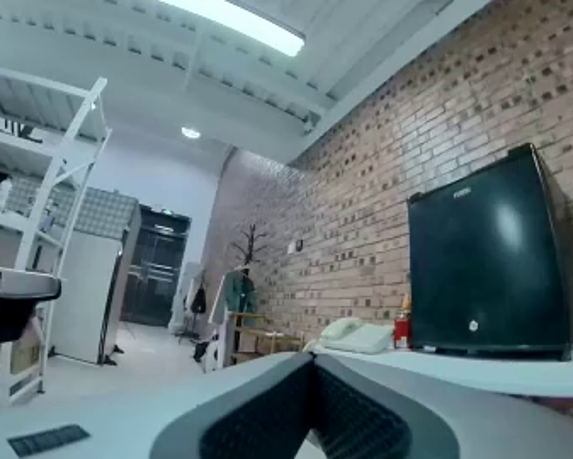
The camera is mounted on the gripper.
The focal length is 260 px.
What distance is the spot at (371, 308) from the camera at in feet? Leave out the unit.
4.3
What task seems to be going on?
No clear task; gripper is empty
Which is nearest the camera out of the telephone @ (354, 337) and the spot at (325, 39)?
telephone @ (354, 337)
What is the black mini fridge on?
A white surface
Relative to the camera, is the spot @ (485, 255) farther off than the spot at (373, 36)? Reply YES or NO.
NO
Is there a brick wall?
Yes, on the right
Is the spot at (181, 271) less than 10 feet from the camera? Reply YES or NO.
NO
